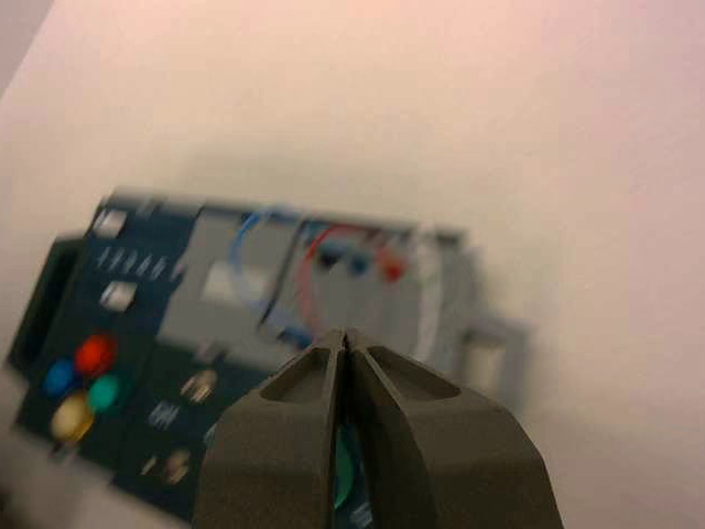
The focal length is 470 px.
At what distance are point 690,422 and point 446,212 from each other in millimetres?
211

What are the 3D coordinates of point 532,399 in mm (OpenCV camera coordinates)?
(123, 93, 332)

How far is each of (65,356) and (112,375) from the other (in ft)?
0.17

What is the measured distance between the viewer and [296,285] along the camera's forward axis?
1.030 ft

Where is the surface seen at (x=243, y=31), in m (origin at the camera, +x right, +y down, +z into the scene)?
(-0.126, -0.270, 0.532)

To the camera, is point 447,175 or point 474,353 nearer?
point 474,353

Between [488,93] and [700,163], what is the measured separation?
0.16 meters

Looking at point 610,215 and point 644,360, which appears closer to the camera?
point 644,360

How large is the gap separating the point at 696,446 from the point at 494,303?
0.14 metres

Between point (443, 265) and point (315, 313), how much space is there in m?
0.09

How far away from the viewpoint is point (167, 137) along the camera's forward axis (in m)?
0.51

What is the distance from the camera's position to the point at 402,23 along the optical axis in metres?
0.47

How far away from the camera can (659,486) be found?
11.73 inches

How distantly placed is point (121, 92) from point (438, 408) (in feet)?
2.02

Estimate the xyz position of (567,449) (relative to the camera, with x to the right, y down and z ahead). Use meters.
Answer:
(0.140, 0.121, 0.317)

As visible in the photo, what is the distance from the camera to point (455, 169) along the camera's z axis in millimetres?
402

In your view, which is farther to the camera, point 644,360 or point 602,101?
point 602,101

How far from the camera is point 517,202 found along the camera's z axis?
14.90 inches

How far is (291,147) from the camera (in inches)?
18.07

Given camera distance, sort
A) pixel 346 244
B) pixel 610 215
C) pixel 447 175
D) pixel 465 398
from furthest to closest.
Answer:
pixel 447 175, pixel 610 215, pixel 346 244, pixel 465 398

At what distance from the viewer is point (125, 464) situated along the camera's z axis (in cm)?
30.9

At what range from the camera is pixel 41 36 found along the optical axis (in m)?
0.66

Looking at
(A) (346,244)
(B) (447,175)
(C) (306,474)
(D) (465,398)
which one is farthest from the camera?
(B) (447,175)
